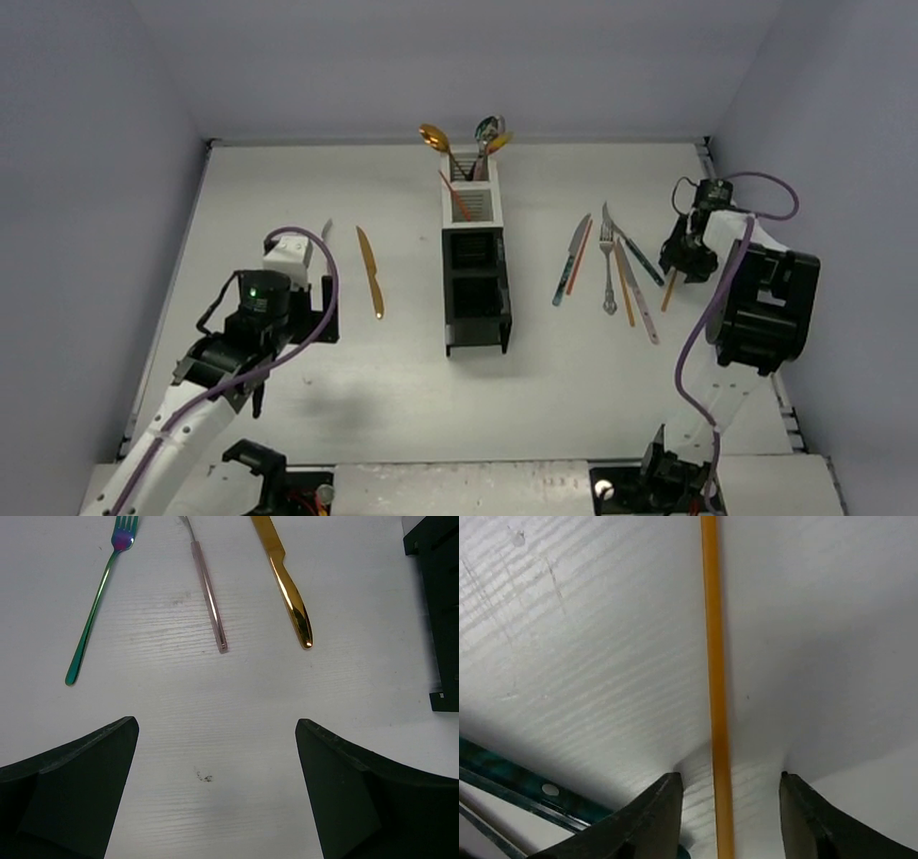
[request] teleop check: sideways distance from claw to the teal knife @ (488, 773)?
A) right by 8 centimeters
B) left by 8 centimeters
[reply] B) left by 8 centimeters
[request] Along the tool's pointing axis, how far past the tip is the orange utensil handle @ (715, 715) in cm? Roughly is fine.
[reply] 1 centimeter
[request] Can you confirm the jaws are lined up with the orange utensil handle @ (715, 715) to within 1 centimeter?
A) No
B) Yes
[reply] A) No
